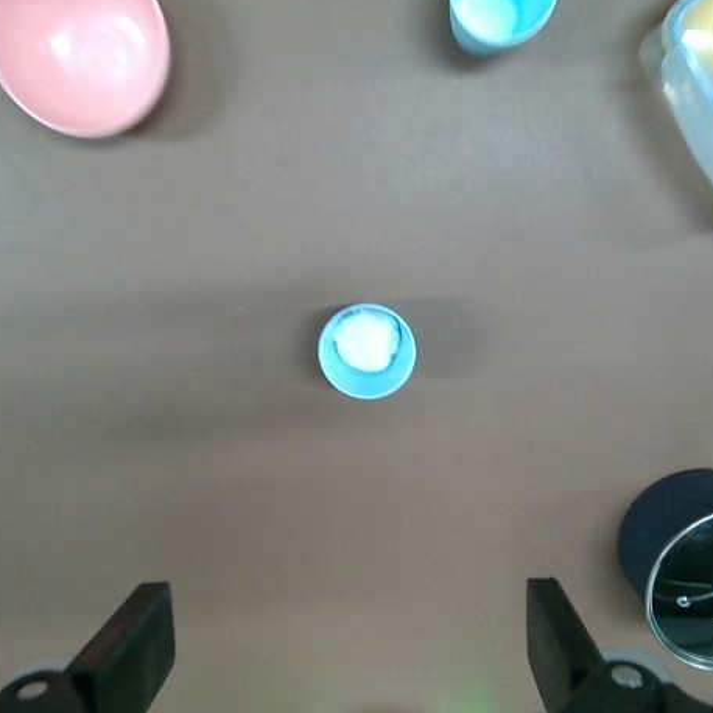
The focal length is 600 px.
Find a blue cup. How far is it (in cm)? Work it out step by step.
Location: (489, 22)
Edges: (452, 24), (544, 24)
Span in the image = 544 - 452 = 92 px
Actual span: about 6.7 cm
Depth = focal length * actual span / span in the image = 600 * 6.7 / 92 = 43.7 cm
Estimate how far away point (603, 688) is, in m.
0.10
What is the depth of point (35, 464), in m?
0.59
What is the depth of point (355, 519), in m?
0.61
